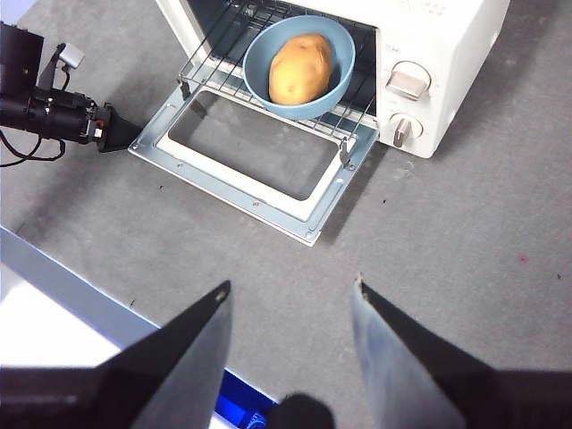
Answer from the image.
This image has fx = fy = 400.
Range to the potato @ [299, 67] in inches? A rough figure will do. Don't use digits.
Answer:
sixteen inches
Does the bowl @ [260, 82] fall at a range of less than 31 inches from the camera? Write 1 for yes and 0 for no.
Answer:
1
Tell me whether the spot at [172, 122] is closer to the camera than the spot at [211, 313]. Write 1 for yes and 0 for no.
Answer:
0
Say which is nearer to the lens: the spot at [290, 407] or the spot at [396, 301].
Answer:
the spot at [290, 407]
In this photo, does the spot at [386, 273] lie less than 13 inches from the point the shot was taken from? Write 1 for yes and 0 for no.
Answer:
0
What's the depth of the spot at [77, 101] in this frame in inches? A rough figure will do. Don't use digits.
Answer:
twenty inches
